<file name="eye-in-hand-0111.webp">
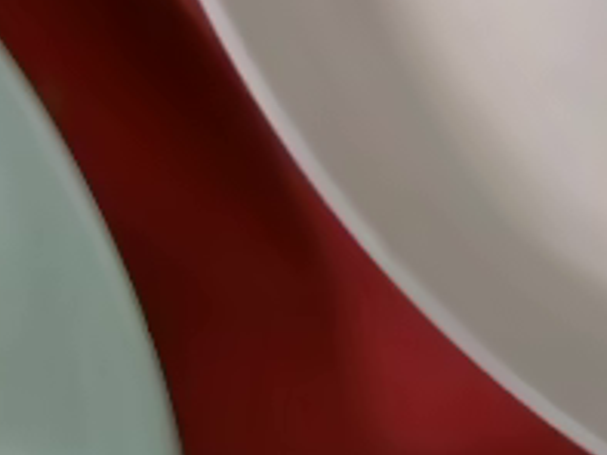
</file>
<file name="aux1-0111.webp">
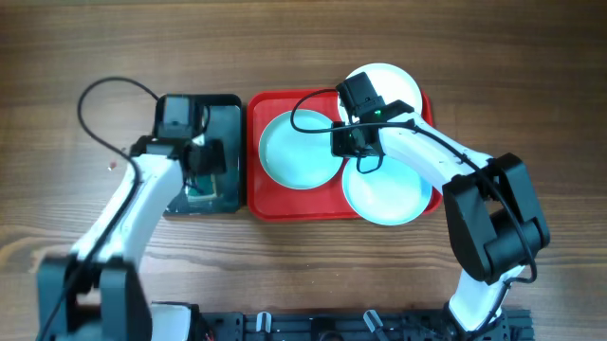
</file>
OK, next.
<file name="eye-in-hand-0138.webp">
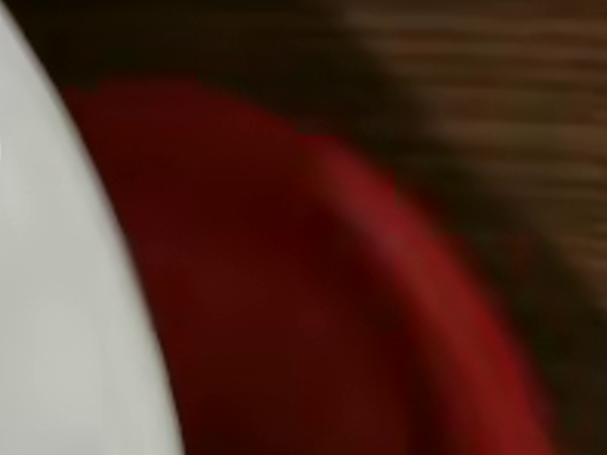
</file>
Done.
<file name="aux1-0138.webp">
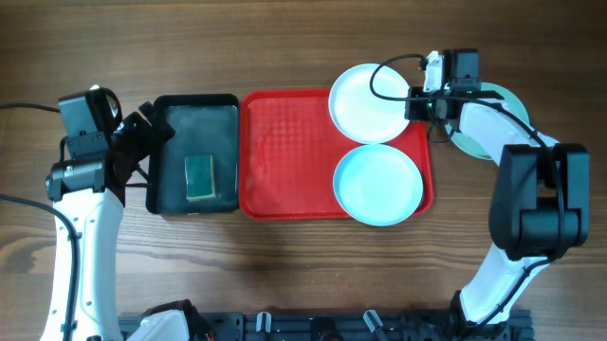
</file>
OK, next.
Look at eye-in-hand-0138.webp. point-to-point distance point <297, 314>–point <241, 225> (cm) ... 1.2
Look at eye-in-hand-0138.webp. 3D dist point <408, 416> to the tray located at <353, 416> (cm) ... 0.6
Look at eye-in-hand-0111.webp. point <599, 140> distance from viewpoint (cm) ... 9.7
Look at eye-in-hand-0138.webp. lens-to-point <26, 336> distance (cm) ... 11.3
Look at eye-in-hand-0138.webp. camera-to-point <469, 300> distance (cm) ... 11.5
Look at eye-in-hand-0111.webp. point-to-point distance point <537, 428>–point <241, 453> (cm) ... 3.1
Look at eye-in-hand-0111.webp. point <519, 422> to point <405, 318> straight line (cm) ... 1.6
